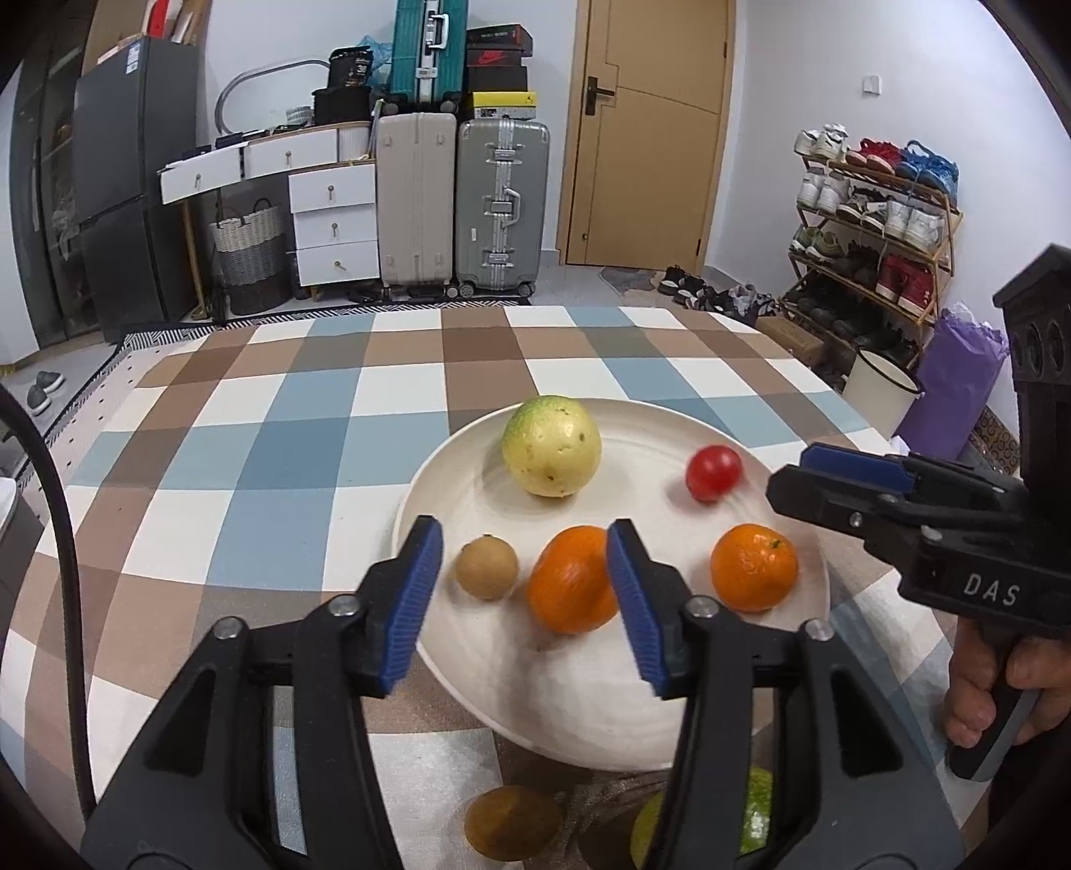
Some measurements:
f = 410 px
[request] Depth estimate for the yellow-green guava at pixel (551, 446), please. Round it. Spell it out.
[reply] Twenty-one centimetres.
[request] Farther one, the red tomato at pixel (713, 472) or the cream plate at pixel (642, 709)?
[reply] The red tomato.
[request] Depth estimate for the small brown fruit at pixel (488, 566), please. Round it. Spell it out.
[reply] Seventeen centimetres.
